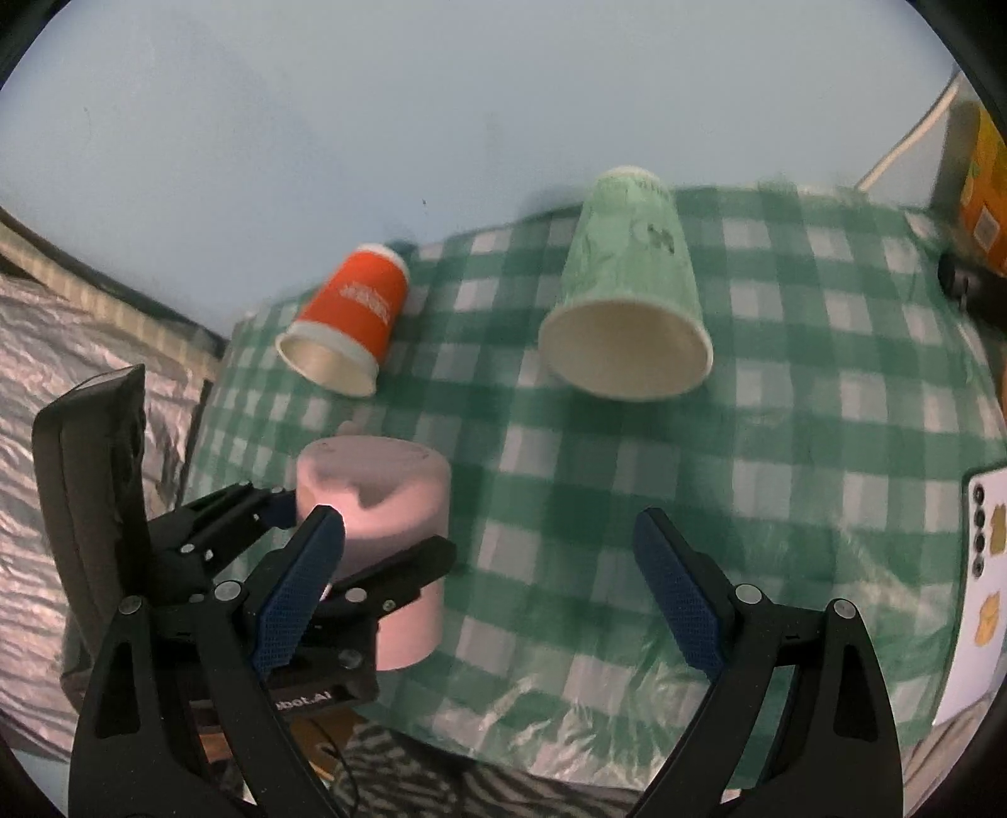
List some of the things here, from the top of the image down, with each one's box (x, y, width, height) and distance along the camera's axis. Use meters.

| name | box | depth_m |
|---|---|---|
| green paper cup | [539, 167, 174, 234] | 0.217 |
| orange paper cup | [276, 244, 133, 153] | 0.250 |

